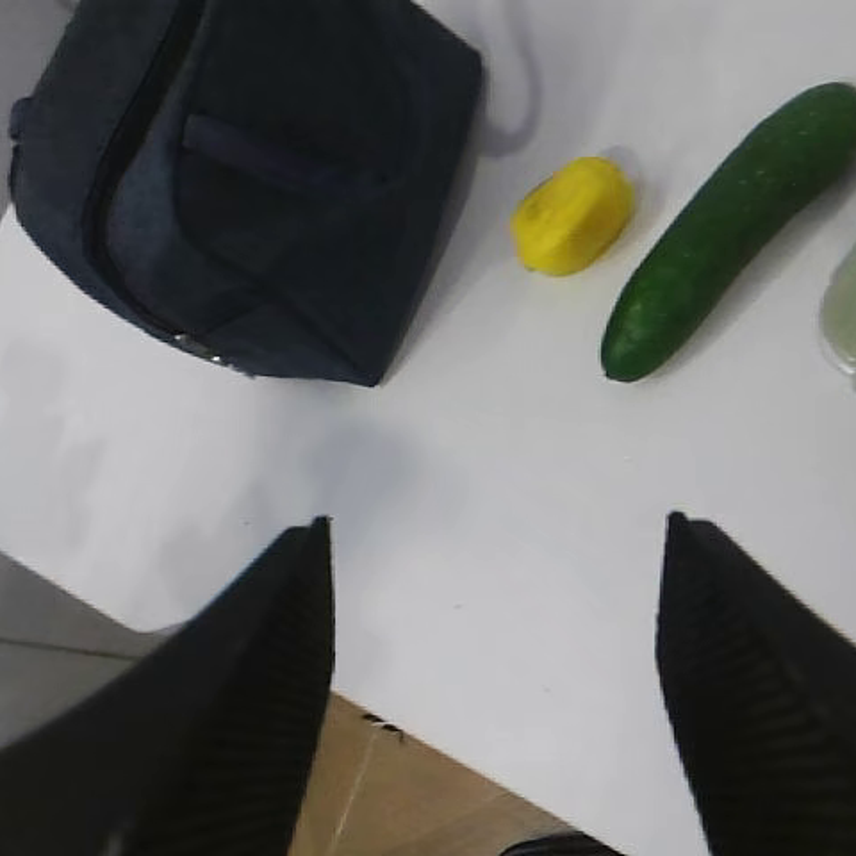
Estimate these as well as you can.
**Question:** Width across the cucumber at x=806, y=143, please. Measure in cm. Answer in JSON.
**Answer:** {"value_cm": 4}

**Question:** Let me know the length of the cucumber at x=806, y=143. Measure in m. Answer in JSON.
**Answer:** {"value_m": 0.17}

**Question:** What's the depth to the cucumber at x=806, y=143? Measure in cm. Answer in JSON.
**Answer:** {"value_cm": 39}

